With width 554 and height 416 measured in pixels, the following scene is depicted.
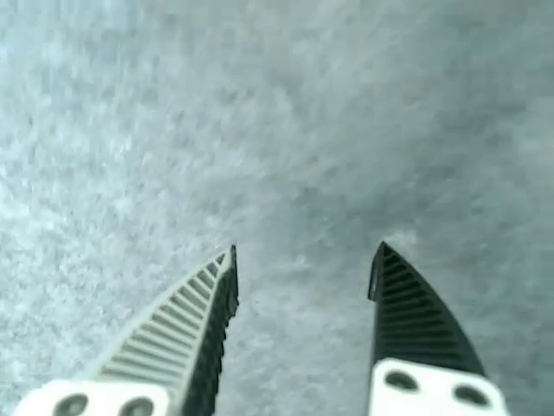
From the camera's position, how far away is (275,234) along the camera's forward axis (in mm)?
167

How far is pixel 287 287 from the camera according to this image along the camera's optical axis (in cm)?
17.0

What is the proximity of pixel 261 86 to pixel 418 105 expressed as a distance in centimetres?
6.4

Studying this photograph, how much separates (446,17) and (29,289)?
0.689 ft

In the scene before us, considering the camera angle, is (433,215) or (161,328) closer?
(161,328)

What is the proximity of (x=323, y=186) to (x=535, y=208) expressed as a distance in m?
0.090

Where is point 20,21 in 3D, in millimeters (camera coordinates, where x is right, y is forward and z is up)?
(-104, 158, 76)

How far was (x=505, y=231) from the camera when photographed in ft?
0.547

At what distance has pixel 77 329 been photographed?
0.176 m

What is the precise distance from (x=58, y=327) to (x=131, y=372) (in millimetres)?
120

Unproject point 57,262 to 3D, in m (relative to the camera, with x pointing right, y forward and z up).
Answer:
(-0.095, 0.172, -0.023)

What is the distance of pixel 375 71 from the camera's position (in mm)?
158

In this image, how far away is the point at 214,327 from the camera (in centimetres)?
9.9

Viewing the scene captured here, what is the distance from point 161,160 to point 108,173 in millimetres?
23

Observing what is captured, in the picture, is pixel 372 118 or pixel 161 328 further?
pixel 372 118

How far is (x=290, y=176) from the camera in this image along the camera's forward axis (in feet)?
0.540

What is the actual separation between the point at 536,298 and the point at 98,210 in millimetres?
193

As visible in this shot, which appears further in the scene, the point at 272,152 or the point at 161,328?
the point at 272,152

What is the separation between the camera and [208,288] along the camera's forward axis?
106 mm

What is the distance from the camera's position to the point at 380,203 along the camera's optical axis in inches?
6.51

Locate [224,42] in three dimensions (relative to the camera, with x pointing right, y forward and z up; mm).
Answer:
(-21, 158, 67)
